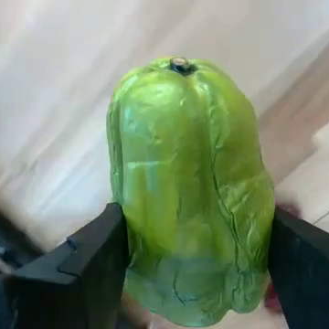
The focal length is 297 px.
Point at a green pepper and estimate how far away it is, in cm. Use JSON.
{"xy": [190, 183], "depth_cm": 8.4}
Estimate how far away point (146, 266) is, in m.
0.094
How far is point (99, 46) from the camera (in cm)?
18.7
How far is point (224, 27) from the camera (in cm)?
17.2
